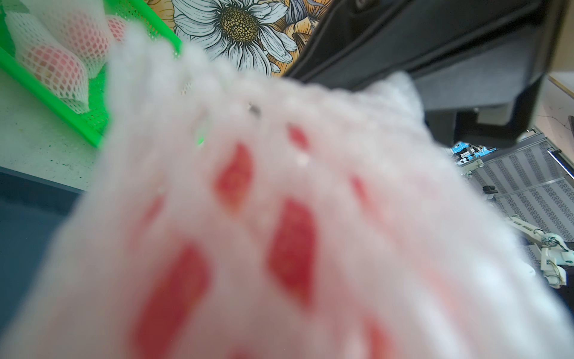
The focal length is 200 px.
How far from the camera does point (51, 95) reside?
242mm

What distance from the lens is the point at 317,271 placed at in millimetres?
43

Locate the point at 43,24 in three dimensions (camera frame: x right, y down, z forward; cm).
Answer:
(-35.6, -21.0, 30.1)

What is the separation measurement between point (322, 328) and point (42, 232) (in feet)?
1.242

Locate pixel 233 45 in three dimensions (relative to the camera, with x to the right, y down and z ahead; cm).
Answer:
(-14.1, -35.6, 59.7)

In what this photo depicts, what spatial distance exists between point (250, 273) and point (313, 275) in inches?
0.64

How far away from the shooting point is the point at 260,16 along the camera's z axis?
1.772 feet

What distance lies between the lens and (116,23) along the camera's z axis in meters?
0.374

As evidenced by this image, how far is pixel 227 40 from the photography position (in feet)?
1.931

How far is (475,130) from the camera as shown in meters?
0.089

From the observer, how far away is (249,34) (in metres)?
0.574

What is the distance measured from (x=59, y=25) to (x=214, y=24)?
34.9cm

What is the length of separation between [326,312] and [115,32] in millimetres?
525

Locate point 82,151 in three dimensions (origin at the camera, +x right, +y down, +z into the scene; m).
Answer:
(-0.313, -0.032, 0.318)

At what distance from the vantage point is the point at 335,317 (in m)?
0.041

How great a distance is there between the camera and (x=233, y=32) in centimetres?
57.4
